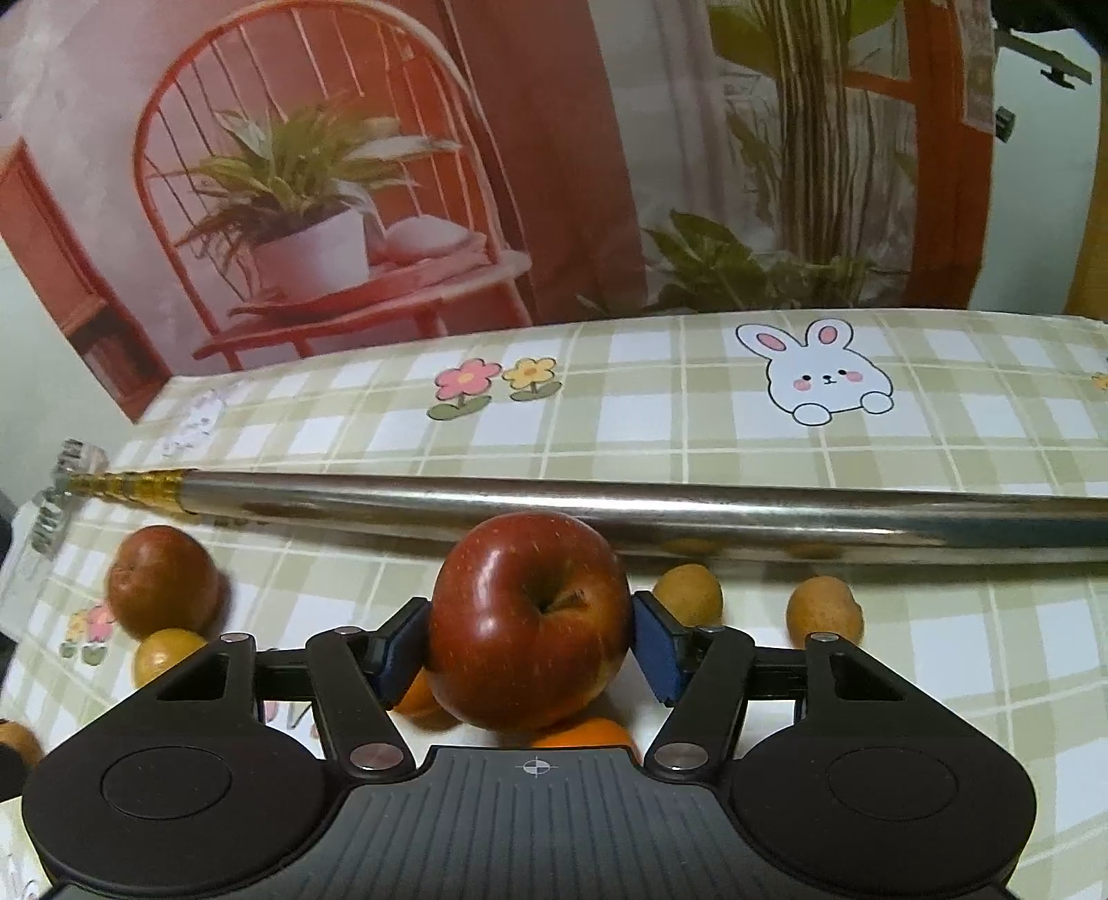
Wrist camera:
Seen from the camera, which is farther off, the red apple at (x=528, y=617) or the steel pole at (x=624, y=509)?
The steel pole.
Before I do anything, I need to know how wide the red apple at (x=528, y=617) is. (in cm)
Approx. 5 centimeters.
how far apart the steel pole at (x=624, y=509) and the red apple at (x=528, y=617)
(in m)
Approx. 0.08 meters.
